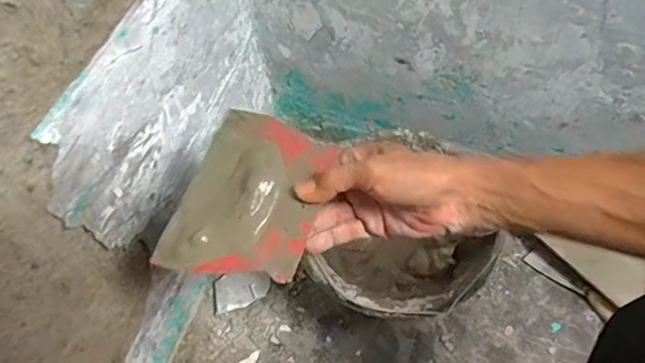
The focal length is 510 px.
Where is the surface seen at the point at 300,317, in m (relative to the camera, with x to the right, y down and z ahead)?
(-0.035, 0.213, 0.799)

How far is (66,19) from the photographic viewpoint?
0.426 m

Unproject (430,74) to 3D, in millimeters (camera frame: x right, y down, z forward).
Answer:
(158, -155, 743)

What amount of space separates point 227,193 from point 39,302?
0.669ft

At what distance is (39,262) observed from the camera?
0.462 meters

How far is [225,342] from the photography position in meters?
0.781

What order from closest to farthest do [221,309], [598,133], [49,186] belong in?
[49,186], [598,133], [221,309]

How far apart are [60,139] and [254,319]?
451mm

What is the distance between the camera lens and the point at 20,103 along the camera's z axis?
15.81 inches

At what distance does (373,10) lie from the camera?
0.681 m

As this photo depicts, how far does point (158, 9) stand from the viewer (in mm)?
534

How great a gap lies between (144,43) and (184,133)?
0.149m

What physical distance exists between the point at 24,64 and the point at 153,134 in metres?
0.188

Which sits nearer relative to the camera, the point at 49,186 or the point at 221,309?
the point at 49,186

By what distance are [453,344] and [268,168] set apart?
0.453 m

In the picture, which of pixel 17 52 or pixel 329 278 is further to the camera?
pixel 329 278

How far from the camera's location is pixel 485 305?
786 mm

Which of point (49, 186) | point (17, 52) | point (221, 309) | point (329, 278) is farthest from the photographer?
point (221, 309)

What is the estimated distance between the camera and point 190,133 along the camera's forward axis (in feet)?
2.165

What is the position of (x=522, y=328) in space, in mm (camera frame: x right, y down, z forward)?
(297, 218, 758)

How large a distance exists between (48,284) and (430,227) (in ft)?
1.173

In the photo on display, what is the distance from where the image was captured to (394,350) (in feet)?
2.498

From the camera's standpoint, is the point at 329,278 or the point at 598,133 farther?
the point at 598,133
